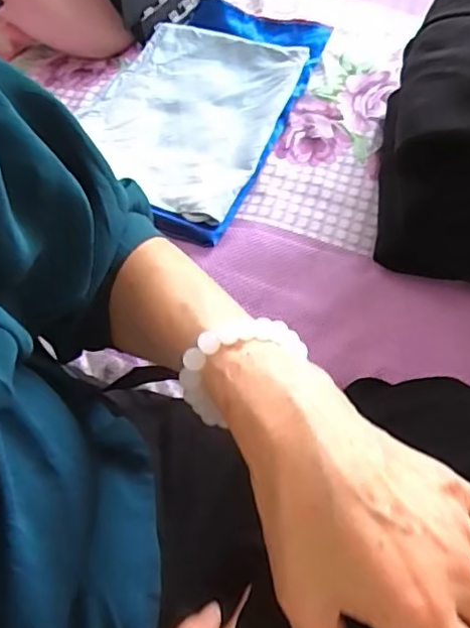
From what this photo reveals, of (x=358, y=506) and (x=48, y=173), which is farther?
(x=48, y=173)

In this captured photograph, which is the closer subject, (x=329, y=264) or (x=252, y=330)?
(x=252, y=330)

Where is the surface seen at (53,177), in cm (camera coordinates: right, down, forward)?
(-7.4, -5.6, 24.9)

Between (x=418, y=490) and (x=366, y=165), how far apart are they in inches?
17.83

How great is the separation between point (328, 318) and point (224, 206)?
153mm

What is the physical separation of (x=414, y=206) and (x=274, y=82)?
11.02 inches

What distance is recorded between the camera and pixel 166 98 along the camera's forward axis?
674mm

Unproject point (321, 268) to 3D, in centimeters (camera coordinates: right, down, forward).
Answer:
(8.5, -4.2, 55.5)

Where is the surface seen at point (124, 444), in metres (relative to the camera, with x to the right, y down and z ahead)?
(-0.067, 0.082, 0.370)

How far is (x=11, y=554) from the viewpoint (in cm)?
24.5

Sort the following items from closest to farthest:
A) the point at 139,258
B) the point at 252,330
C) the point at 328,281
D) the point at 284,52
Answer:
the point at 252,330
the point at 139,258
the point at 328,281
the point at 284,52

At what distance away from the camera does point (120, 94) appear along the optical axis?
0.683m

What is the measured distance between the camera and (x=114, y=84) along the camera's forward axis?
27.15 inches

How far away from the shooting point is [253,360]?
0.256 metres

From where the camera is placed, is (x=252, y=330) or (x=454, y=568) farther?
(x=252, y=330)

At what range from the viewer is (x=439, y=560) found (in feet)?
0.701

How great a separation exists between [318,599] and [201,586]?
16.2 cm

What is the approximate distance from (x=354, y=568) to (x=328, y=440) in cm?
4.7

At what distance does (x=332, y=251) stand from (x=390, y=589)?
15.63 inches

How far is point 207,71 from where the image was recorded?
690 millimetres

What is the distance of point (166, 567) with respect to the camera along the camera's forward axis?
1.261ft

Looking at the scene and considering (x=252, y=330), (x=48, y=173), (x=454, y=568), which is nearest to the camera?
(x=454, y=568)

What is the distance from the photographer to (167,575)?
14.91 inches
